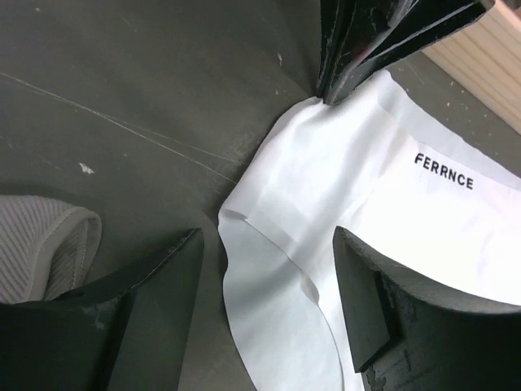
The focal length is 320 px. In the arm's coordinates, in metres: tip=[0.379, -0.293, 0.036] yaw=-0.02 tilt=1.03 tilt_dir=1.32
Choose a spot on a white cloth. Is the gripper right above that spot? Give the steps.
White cloth: at (356, 166)
Going straight down, the gripper lands at: (255, 236)
Error right in the image ≈ 0.063 m
Error up in the image ≈ 0.040 m
Image right, in the arm's axes = (cos(yaw), sin(yaw)) = (cos(-0.02), sin(-0.02)) = (1.000, -0.020)
Image up, in the arm's axes = (-sin(yaw), cos(yaw)) = (0.020, 1.000)
Move = error right × image right + error up × image up = 0.063 × (1.000, -0.020) + 0.040 × (0.020, 1.000) = (0.064, 0.039) m
New position = tip + move = (0.379, -0.293) + (0.064, 0.039) = (0.443, -0.254) m
Length of the move = √(0.064² + 0.039²) = 0.075 m
Lined up (within 0.02 m)? 0.075 ≥ 0.02, so no
